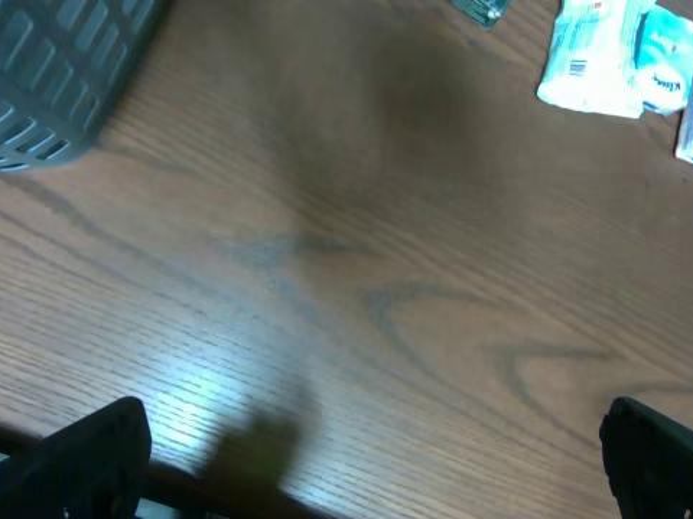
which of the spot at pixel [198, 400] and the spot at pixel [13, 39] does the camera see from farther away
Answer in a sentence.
When the spot at pixel [198, 400] and the spot at pixel [13, 39] are compared by camera distance, the farther is the spot at pixel [198, 400].
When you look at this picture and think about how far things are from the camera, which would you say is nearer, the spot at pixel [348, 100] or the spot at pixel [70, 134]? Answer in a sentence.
Between the spot at pixel [348, 100] and the spot at pixel [70, 134], the one closer to the camera is the spot at pixel [70, 134].
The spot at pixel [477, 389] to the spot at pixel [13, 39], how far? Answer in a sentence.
A string stretched from the spot at pixel [477, 389] to the spot at pixel [13, 39] would measure 13.2 inches.
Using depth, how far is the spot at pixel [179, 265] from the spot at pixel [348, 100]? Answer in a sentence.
The distance from the spot at pixel [179, 265] to the spot at pixel [348, 100] is 6.8 inches.
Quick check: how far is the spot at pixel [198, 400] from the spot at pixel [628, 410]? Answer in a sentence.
From the spot at pixel [198, 400] to the spot at pixel [628, 410] it is 11.6 inches.
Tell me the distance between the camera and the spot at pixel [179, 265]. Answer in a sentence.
The range from the camera to the spot at pixel [179, 265] is 13.0 inches.
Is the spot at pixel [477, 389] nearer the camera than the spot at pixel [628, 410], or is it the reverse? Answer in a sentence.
Of the spot at pixel [477, 389] and the spot at pixel [628, 410], the lower depth value goes to the spot at pixel [628, 410].
